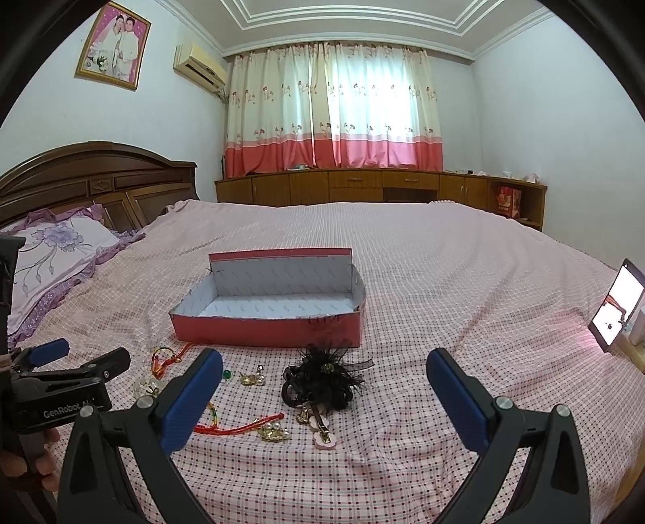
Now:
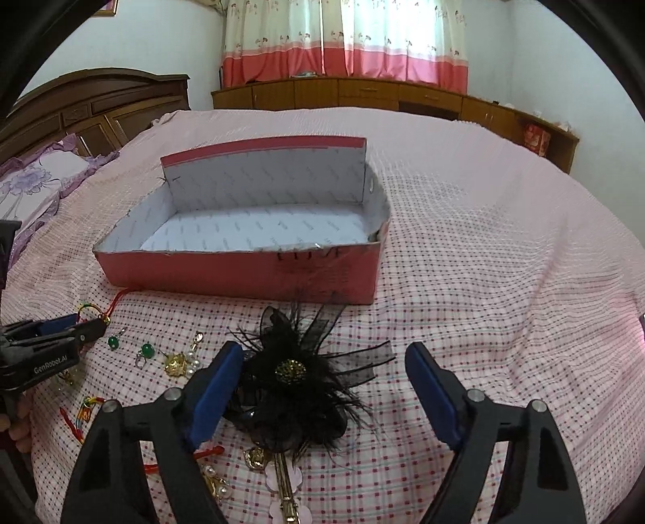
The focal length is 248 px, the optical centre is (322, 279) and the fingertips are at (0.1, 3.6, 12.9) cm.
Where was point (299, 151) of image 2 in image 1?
[309, 258]
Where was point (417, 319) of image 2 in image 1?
[384, 351]
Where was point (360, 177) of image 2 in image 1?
[349, 275]
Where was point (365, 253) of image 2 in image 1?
[354, 318]
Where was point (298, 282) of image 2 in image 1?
[319, 335]
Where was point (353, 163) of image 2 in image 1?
[344, 265]
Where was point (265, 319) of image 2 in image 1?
[306, 350]
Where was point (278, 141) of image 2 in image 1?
[295, 251]
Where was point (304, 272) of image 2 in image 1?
[322, 330]
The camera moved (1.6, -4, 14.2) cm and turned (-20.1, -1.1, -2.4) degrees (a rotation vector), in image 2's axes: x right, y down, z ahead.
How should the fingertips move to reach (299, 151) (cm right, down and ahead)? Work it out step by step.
Same point in image 1: (309, 258)
Lens distortion: too large to triangulate
Estimated depth ≈ 24.8 cm
Right of the camera ≈ -2.6 cm
Down from the camera ≈ -14.2 cm
From the fingertips = (right, down, depth) - fingertips = (-2.6, -14.2, 24.8) - (0.1, 3.6, 12.9) = (-2.7, -17.8, 11.9) cm
Would the fingertips close on that exact spot? no
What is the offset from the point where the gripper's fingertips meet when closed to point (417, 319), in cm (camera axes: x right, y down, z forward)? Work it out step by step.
Same point in image 1: (384, 351)
Lens distortion: too large to triangulate
Estimated depth ≈ 16.0 cm
Right of the camera ≈ 6.5 cm
Down from the camera ≈ 2.8 cm
From the fingertips = (right, down, depth) - fingertips = (6.5, 2.8, 16.0) - (0.1, 3.6, 12.9) = (6.4, -0.8, 3.1) cm
Would the fingertips close on that exact spot? no
